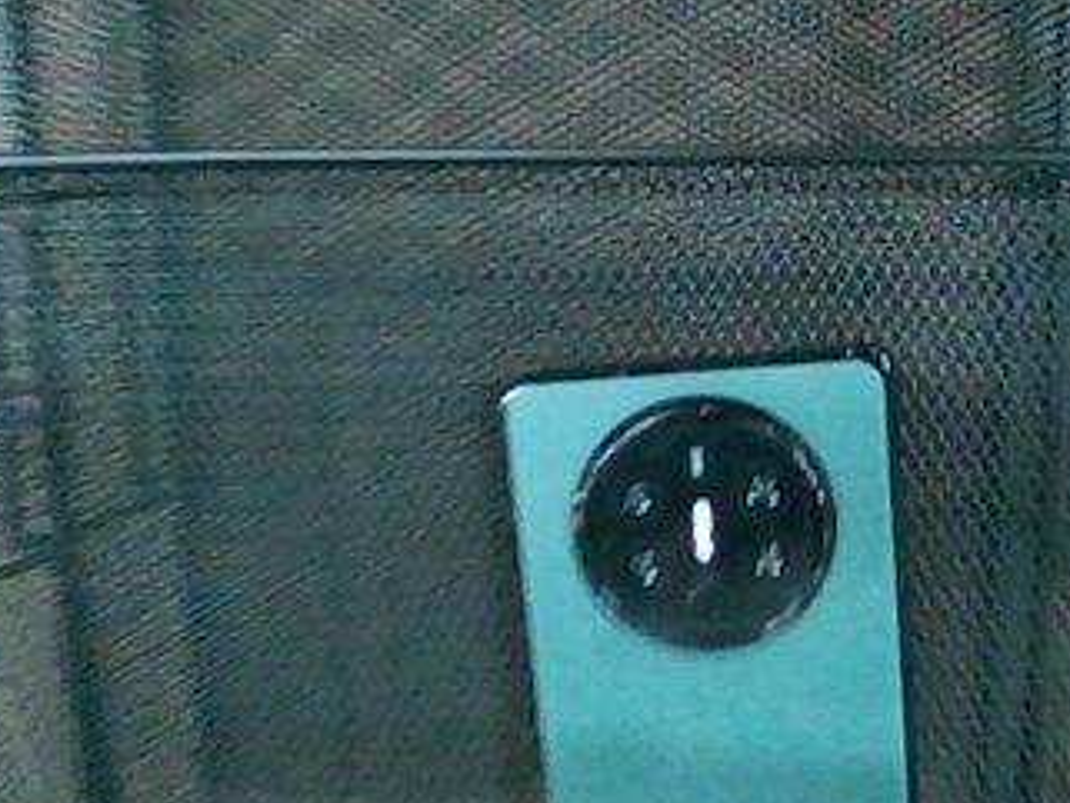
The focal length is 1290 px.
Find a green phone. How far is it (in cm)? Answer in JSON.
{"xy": [715, 748], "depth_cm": 24.3}
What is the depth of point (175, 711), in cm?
37.5
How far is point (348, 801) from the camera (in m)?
0.392
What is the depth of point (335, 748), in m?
0.389
